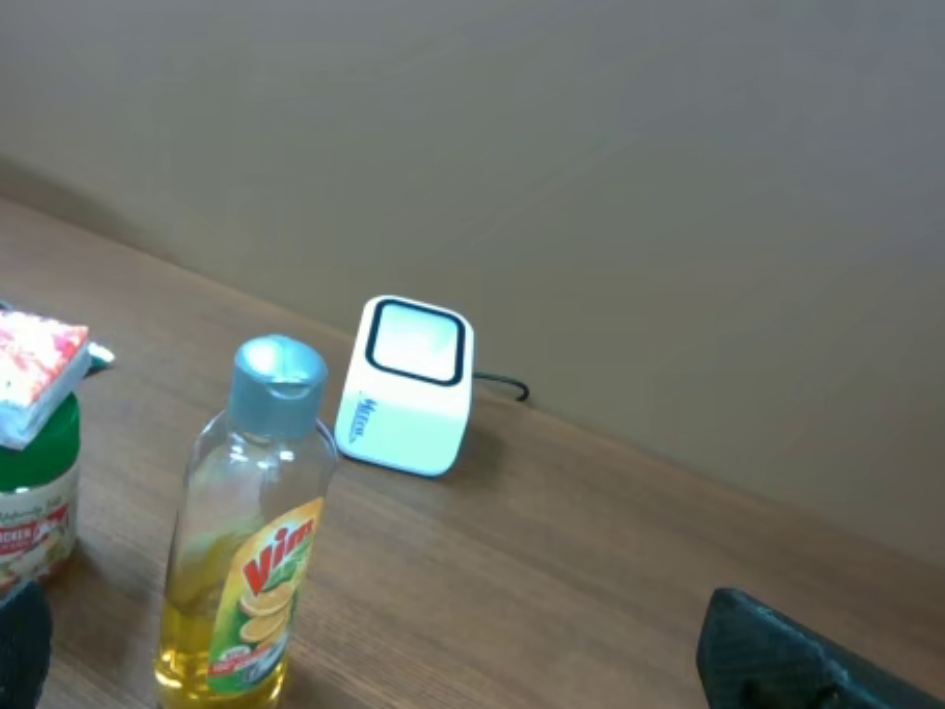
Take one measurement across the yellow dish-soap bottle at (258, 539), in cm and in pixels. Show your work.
True size ≈ 4.9 cm
Opposite edges: (179, 520), (310, 552)
Size in the image = sqrt((310 - 179)^2 + (552 - 520)^2) = 135 px
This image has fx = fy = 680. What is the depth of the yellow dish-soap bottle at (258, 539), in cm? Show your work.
Depth = focal length * true size / size in the image = 680 * 4.9 / 135 = 24.7 cm
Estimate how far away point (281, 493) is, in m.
0.229
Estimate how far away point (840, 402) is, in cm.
53.3
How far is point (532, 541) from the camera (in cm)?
44.4
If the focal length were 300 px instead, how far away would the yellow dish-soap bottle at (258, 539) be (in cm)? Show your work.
Depth = focal length * true size / size in the image = 300 * 4.9 / 135 = 10.9 cm
